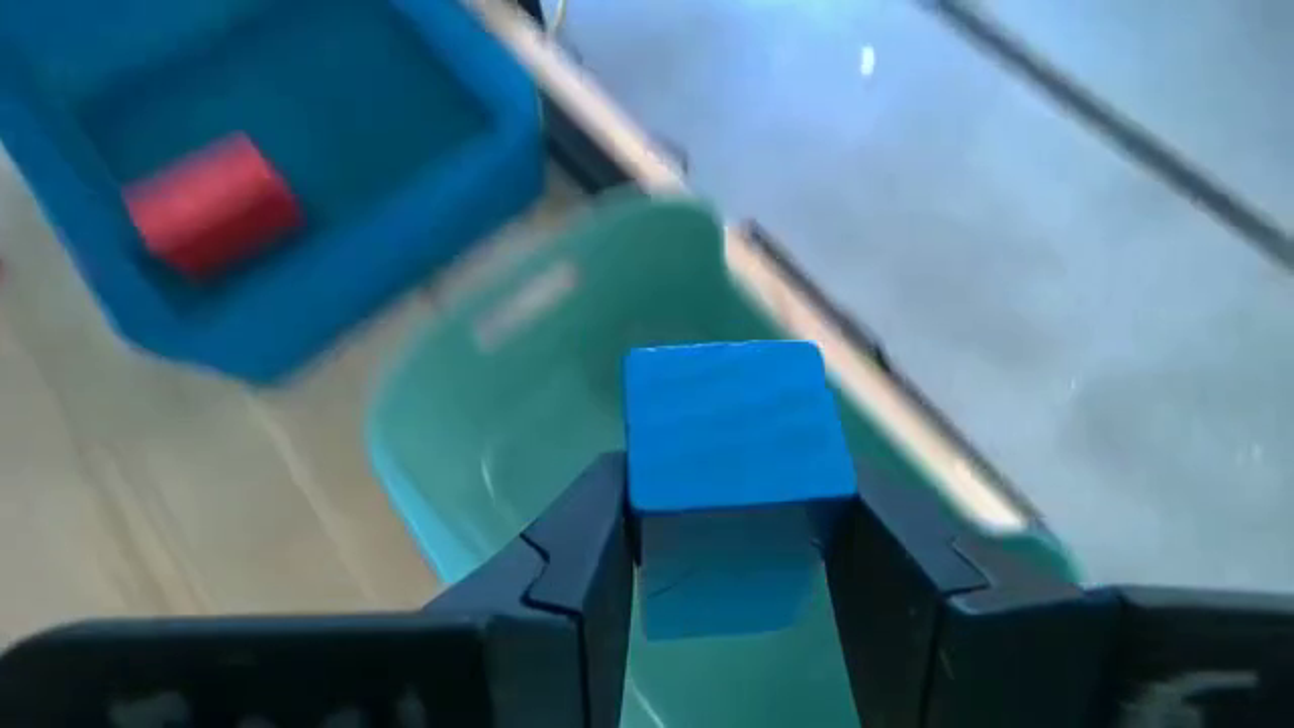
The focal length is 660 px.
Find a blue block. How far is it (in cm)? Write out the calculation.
Location: (743, 488)
Opposite edges: (629, 495), (853, 480)
Size in pixels = √((853 − 629)² + (495 − 480)²) = 225 px
Actual size ≈ 2.9 cm
Depth = focal length × actual size ÷ size in pixels = 660 × 2.9 ÷ 225 = 8.5 cm
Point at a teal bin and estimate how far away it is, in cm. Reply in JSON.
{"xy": [496, 411], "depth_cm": 27.5}
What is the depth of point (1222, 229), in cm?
136.4
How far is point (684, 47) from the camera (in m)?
1.589
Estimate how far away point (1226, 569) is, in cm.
110.2
